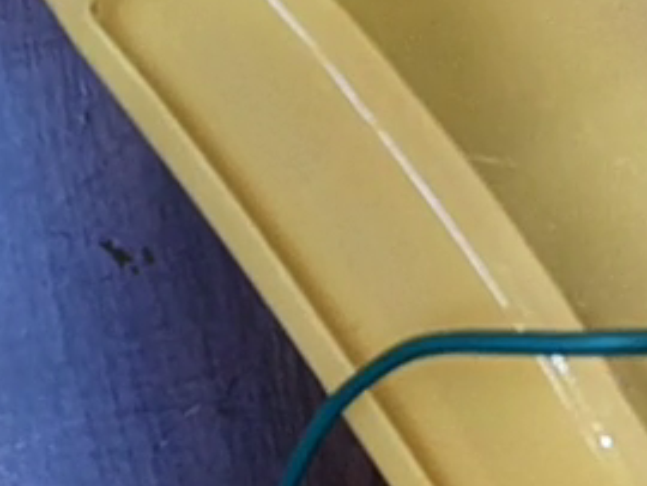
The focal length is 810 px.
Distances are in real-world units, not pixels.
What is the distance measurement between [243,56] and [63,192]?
0.05 meters

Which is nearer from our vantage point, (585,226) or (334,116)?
(334,116)

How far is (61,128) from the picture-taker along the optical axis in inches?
4.50

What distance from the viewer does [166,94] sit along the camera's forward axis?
7.8cm

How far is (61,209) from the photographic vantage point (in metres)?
0.11

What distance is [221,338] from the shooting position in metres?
0.11

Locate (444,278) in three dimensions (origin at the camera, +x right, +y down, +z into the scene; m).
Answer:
(0.010, 0.003, 0.065)

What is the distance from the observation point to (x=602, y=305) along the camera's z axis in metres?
0.10

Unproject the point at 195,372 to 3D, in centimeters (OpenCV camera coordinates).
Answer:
(-1.7, 1.7, 10.8)

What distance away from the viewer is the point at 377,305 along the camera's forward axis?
0.07 m

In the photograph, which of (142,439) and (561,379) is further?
(142,439)

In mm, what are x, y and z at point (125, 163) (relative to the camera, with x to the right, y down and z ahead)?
(-28, -11, 113)

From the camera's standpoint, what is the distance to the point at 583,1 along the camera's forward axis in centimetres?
11.0

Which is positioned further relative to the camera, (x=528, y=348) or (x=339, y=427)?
(x=339, y=427)

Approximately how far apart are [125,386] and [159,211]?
0.97 inches

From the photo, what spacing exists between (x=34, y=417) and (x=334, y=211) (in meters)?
0.06

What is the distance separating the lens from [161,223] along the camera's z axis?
0.365ft

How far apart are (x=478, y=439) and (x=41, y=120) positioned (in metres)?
0.08

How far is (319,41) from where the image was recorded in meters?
0.07
